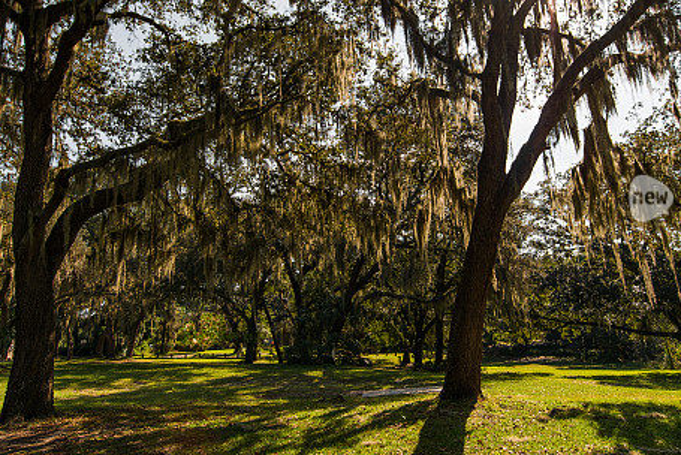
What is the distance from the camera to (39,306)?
362 inches

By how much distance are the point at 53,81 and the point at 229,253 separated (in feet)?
16.7

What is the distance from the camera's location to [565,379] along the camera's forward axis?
55.5 ft

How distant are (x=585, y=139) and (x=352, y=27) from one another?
5.37 m

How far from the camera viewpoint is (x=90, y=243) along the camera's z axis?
1161cm

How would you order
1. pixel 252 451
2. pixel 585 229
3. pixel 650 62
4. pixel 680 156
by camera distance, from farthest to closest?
1. pixel 680 156
2. pixel 585 229
3. pixel 650 62
4. pixel 252 451

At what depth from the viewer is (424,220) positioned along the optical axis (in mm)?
10953

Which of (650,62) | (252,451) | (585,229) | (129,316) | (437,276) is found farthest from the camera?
(129,316)

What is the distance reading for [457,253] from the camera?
69.5 ft

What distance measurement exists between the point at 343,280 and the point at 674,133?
14801mm

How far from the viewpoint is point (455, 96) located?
9.59m

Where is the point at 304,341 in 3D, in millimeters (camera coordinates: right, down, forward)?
(-1645, 5369, 24277)

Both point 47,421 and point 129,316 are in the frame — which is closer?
point 47,421

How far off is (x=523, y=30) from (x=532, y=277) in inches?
488

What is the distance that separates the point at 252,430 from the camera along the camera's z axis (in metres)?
8.34

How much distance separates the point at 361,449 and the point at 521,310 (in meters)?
13.0

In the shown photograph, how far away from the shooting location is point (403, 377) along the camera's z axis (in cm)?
1647

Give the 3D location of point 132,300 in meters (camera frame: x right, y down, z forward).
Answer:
(-11.14, 3.82, 27.83)

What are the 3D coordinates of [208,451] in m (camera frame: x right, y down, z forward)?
(-1.80, 3.07, 7.23)

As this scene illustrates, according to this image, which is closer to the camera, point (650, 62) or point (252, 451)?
point (252, 451)

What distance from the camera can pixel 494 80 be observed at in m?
9.20

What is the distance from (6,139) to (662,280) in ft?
71.0

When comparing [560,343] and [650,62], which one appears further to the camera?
[560,343]
